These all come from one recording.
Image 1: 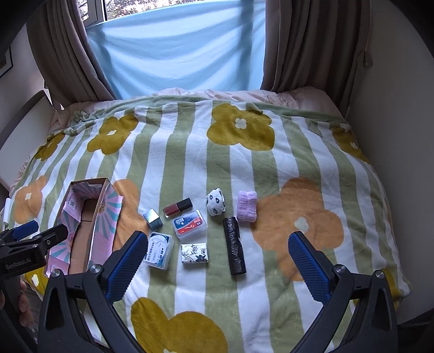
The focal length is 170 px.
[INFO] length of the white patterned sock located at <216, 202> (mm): 70
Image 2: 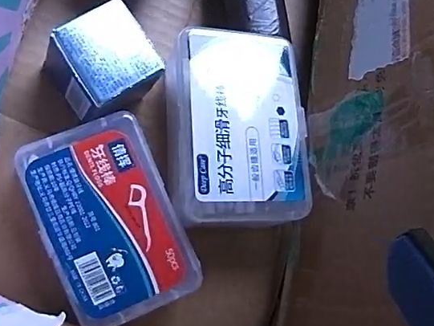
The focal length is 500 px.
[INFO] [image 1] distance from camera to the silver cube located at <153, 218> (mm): 414
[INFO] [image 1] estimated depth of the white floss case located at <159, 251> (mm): 362
